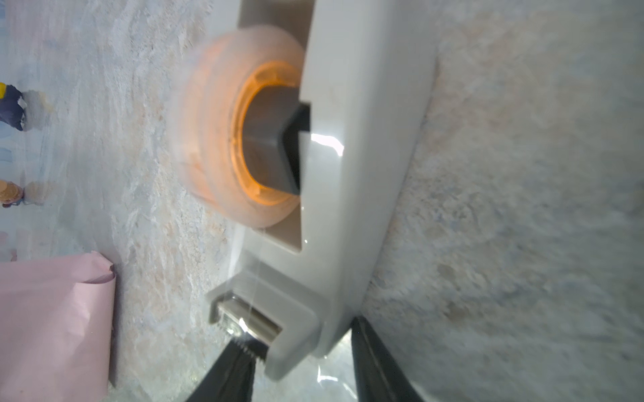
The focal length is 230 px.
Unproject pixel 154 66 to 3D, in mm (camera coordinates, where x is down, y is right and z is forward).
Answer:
(-96, -115, 172)

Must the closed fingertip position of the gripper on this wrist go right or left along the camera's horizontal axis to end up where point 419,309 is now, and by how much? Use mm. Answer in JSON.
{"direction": "right", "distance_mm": 44}

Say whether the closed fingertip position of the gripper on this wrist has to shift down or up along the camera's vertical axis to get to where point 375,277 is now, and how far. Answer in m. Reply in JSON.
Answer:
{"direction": "up", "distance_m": 0.021}

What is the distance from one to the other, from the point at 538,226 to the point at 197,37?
7.42 inches

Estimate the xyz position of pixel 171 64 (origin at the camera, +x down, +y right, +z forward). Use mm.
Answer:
(-91, -94, 160)

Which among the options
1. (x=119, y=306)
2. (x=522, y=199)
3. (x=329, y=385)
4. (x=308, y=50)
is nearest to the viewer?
(x=308, y=50)

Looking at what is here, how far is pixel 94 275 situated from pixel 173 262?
0.376 ft

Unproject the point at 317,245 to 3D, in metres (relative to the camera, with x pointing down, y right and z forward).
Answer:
(0.012, 0.003, 0.065)

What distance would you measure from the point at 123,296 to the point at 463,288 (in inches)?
11.24

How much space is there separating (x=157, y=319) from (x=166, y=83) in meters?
0.18

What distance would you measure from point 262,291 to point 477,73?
3.92 inches

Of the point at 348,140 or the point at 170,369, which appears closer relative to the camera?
the point at 348,140

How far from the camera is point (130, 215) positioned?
0.21 m

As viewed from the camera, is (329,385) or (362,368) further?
(329,385)

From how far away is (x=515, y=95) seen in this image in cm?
6.7

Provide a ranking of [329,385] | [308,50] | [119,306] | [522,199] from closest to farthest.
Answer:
[308,50], [522,199], [329,385], [119,306]

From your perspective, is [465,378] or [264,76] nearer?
[264,76]

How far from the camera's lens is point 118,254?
0.742 ft

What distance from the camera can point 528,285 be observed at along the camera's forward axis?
0.07 m

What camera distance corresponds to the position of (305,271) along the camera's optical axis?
7.3cm

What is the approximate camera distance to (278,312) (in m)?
0.08

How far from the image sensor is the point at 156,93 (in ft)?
0.57

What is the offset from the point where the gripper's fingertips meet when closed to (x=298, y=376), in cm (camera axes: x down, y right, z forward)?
(3.4, -0.2, 2.2)

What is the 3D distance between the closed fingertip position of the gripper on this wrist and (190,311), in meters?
0.11

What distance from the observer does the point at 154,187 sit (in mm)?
182

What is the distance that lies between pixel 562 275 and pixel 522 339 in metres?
0.02

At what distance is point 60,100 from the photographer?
0.975 feet
